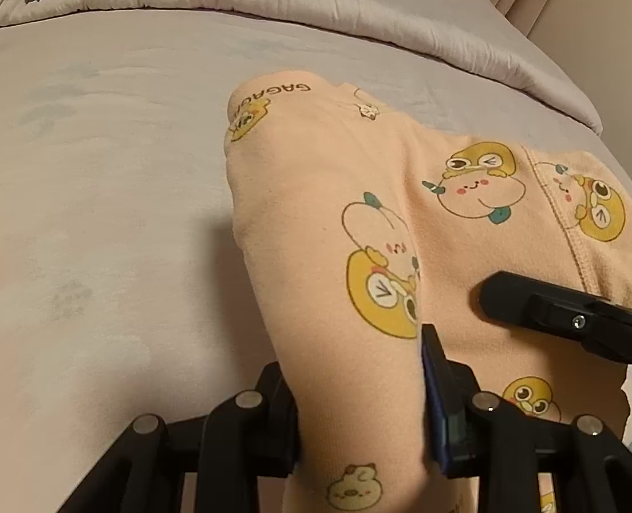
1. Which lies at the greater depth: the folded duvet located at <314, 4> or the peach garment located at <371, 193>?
folded duvet
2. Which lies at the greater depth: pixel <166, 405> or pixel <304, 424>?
pixel <166, 405>
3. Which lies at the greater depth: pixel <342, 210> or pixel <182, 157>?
pixel <182, 157>
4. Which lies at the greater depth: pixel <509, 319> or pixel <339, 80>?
pixel <339, 80>
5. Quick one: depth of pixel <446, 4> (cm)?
67.7
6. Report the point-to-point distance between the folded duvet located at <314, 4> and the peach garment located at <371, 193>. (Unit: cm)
50.2
